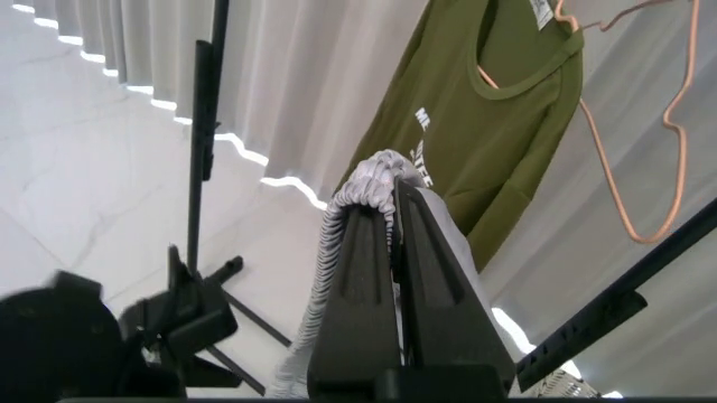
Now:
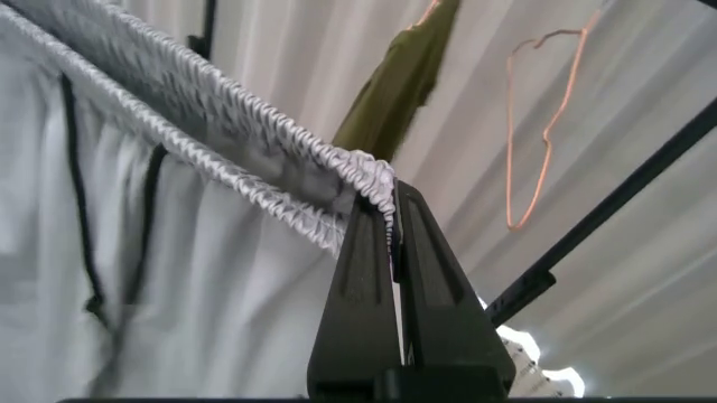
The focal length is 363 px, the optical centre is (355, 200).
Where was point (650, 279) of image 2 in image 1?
[711, 292]
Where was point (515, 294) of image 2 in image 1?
[597, 321]
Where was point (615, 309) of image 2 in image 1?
[670, 327]
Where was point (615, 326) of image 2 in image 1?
[671, 346]
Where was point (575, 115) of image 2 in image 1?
[616, 116]
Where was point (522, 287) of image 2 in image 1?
[606, 311]
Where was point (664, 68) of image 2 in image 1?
out of view
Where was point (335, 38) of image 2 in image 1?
[348, 49]
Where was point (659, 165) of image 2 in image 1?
out of view
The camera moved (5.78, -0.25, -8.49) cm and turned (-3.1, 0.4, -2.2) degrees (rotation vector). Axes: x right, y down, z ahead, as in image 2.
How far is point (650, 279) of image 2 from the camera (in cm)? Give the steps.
Same point in image 1: (711, 292)
Lens distortion: too large to triangulate
Estimated depth ≈ 102.8 cm
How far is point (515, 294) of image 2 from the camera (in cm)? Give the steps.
Same point in image 1: (597, 321)
Lens distortion: small
With the camera's turn undone = (597, 321) rotated by (3.1, -0.4, 2.2) degrees = (585, 308)
Parallax in x = 585 - 515 = 70 px
Pixels from centre = 585 - 355 = 230 px
Depth = (focal length * move right - pixels from centre * move ahead) / parallax = (363 * 5.78 - 230 * (-8.49)) / 70 = (2098.14 - (-1952.7)) / 70 = 4050.84 / 70 = 57.9 cm
